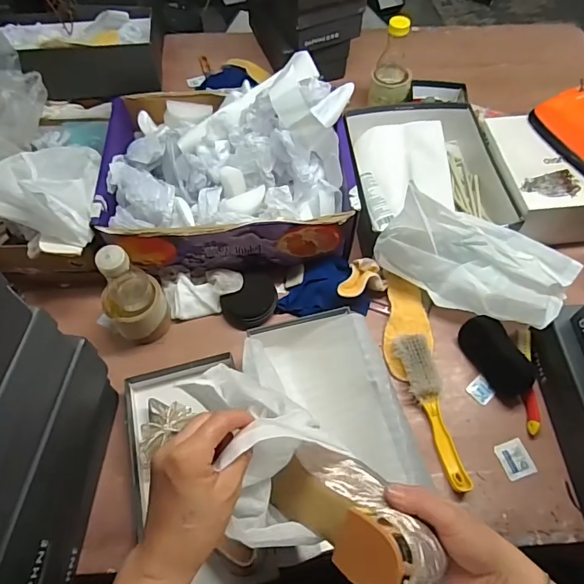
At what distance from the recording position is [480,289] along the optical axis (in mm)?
677

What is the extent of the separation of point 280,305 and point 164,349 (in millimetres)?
200

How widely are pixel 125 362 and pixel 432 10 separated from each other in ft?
8.360

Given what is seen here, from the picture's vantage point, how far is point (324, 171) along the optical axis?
0.799 meters

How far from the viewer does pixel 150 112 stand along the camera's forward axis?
848 millimetres

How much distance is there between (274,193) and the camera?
73.6 centimetres

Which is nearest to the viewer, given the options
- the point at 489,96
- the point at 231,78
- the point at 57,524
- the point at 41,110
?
the point at 57,524

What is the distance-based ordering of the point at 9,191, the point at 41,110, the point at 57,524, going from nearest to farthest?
the point at 57,524 → the point at 9,191 → the point at 41,110

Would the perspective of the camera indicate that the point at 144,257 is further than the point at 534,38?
No

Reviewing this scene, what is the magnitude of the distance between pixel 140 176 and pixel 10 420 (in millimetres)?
439

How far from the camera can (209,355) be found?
0.699 meters

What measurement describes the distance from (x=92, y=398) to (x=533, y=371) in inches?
24.58

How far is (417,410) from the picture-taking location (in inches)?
26.46

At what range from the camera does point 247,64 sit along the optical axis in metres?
1.043

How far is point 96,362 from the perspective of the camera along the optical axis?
57.6 centimetres

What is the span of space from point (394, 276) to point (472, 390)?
0.217 metres

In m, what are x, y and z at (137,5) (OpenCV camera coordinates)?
(-0.302, -0.560, 0.885)

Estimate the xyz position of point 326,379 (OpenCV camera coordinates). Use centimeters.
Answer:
(5.0, 12.5, 65.0)

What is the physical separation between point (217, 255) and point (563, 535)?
62.9 cm

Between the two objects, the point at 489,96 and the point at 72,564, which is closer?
the point at 72,564

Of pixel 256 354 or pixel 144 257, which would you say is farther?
pixel 144 257

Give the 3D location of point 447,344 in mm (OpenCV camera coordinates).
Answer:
(250, 84, 730)

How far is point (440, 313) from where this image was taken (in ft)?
2.442
